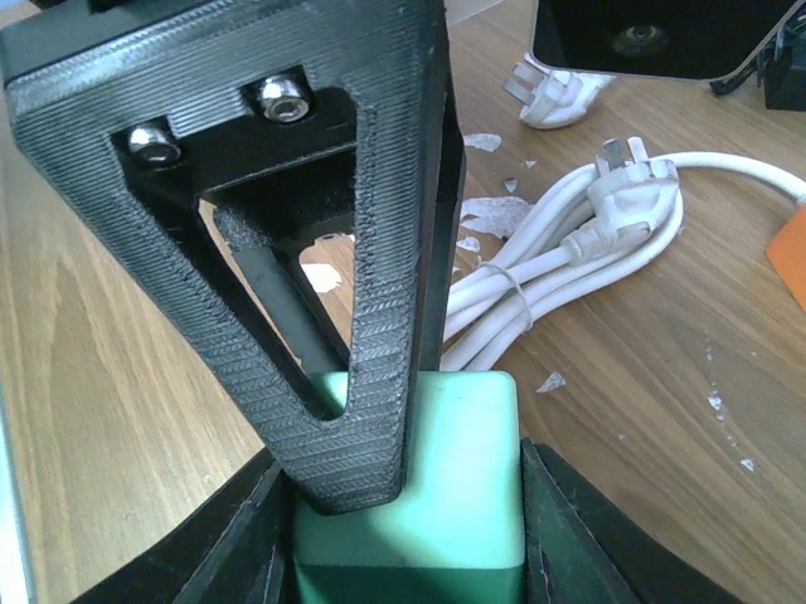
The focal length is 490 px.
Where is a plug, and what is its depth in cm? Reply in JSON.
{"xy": [634, 194], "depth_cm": 19.3}
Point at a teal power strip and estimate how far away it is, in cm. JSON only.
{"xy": [443, 544], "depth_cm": 8.0}
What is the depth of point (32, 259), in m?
0.27
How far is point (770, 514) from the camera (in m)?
0.17
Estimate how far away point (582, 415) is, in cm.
19.1
